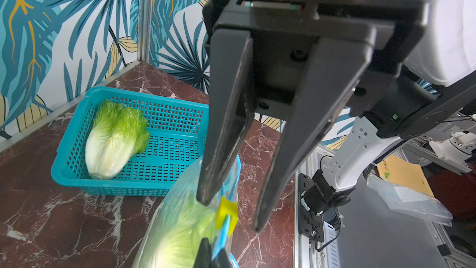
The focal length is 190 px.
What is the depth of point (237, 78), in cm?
9.5
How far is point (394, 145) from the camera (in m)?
0.364
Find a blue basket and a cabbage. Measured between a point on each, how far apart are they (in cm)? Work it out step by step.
Blue basket: at (177, 118), depth ≈ 57.4 cm
Cabbage: at (120, 135), depth ≈ 44.0 cm
Offset across the image ≈ 11.8 cm
Depth offset = 57.4 - 44.0 = 13.4 cm
Distance = sqrt(offset across the image^2 + depth offset^2) = sqrt(11.8^2 + 13.4^2) = 17.9 cm
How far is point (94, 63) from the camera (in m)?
0.629
